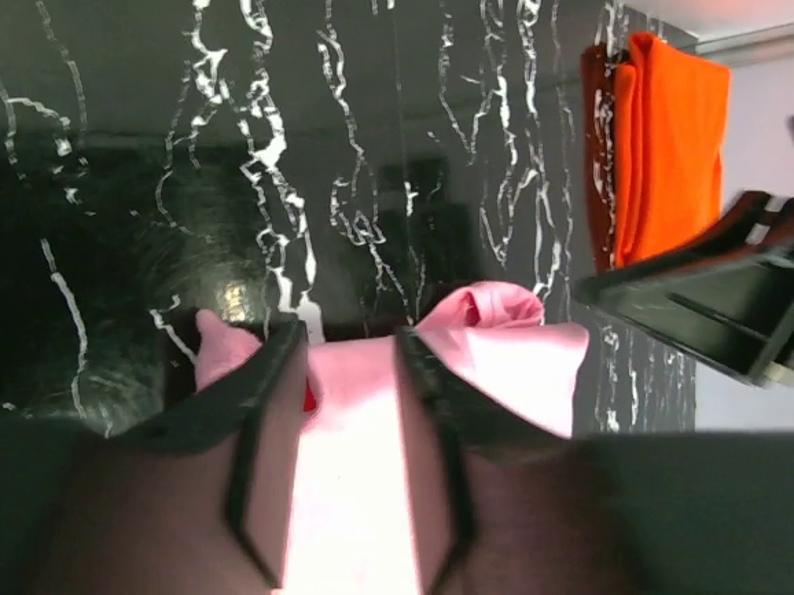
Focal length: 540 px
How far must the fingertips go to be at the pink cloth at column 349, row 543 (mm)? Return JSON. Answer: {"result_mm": 108}
